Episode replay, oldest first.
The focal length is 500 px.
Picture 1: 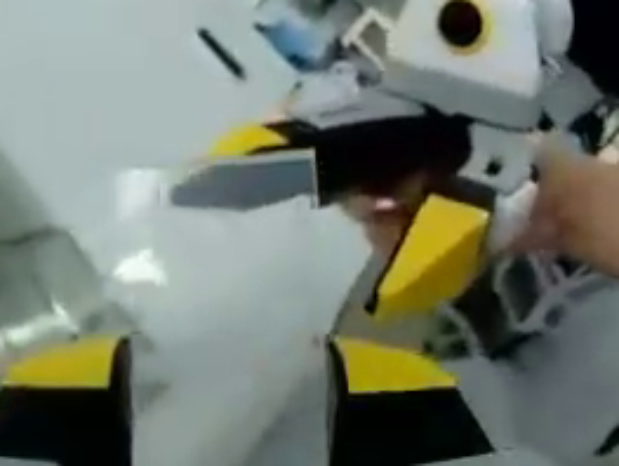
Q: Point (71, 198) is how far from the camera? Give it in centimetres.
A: 35.3
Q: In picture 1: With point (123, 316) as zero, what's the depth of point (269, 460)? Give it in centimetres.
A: 7.2
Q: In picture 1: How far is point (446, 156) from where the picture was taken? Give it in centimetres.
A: 22.9
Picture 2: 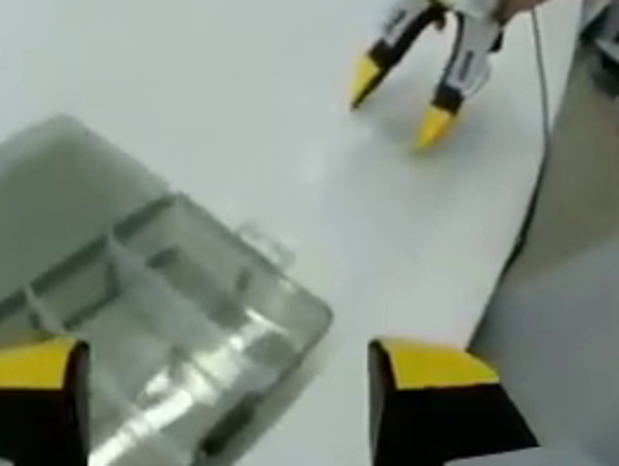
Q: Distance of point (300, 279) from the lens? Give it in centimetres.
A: 32.0
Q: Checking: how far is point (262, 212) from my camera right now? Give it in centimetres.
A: 34.6
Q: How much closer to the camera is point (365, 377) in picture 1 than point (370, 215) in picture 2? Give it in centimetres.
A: 27.1
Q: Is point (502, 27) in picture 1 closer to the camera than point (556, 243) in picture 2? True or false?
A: True
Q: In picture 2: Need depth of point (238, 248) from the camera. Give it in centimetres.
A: 27.0
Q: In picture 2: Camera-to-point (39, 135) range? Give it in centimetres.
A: 30.4
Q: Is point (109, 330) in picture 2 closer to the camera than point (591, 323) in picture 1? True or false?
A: True
